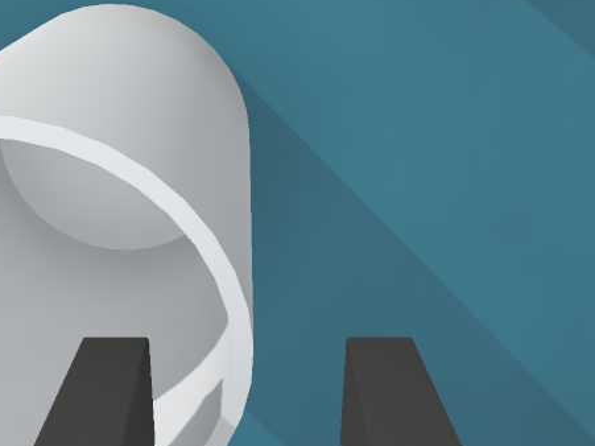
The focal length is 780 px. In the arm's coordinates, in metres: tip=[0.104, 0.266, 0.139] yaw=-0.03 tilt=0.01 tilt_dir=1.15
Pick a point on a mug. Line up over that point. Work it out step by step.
Mug: pixel (16, 265)
Going straight down, the gripper lands at: (246, 167)
Offset right in the image ≈ -0.058 m
Offset up in the image ≈ -0.014 m
Image right, in the arm's axes = (cos(yaw), sin(yaw)) = (cos(-0.03), sin(-0.03)) = (1.000, -0.030)
Image up, in the arm's axes = (-sin(yaw), cos(yaw)) = (0.030, 1.000)
Move = offset right · image right + offset up · image up = -0.058 · (1.000, -0.030) + (-0.014) · (0.030, 1.000) = (-0.058, -0.012) m
Target = tip + move = (0.104, 0.266) + (-0.058, -0.012) = (0.046, 0.254) m
Distance to move = √((-0.058)² + (-0.012)²) = 0.059 m
Lined up before the move (within 0.02 m)? 0.059 ≥ 0.02, so no
